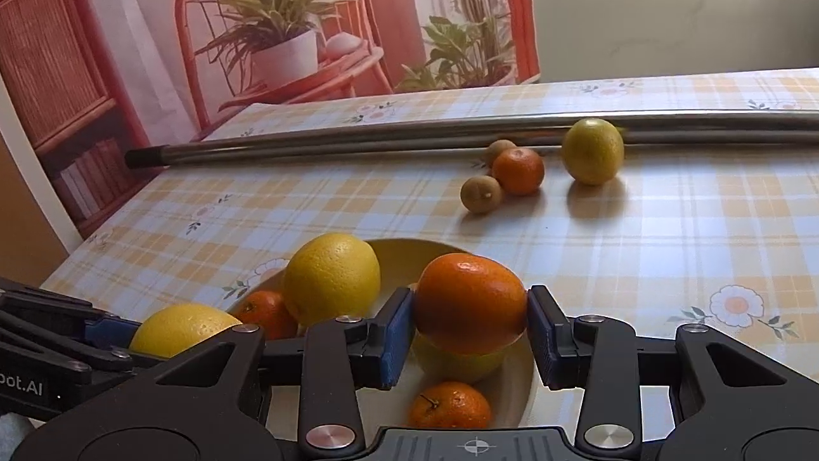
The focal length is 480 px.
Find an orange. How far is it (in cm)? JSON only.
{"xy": [469, 305], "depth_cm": 12.6}
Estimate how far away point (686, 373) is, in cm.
7.4
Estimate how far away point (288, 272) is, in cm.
24.3
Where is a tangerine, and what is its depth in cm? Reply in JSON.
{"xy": [448, 403], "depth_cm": 17.6}
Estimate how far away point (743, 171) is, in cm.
30.8
